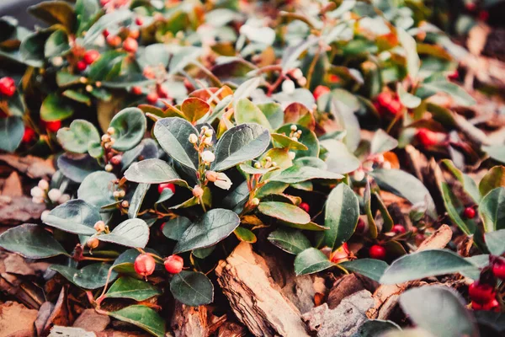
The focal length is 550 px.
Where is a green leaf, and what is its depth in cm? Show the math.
Pixel: (425, 266)
Edge pixels: (384, 273), (471, 263)
Size in pixels = √((471 - 384)² + (273 - 263)²) = 88 px
Physical size ≈ 3.0 cm
Distance from the camera = focal length × physical size / size in pixels = 550 × 3.0 / 88 = 18.8 cm
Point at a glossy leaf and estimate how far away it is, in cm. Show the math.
Pixel: (208, 230)
Edge pixels: (173, 249), (236, 214)
Size in pixels = √((236 - 173)² + (249 - 214)²) = 72 px
Physical size ≈ 2.8 cm
Distance from the camera = focal length × physical size / size in pixels = 550 × 2.8 / 72 = 21.4 cm
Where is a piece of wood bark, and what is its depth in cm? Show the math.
Pixel: (395, 291)
Edge pixels: (370, 318), (449, 227)
Size in pixels = √((449 - 370)² + (318 - 227)²) = 121 px
Physical size ≈ 4.9 cm
Distance from the camera = focal length × physical size / size in pixels = 550 × 4.9 / 121 = 22.3 cm
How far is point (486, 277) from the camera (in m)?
0.21
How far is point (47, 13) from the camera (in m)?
0.28
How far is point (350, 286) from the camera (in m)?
0.24
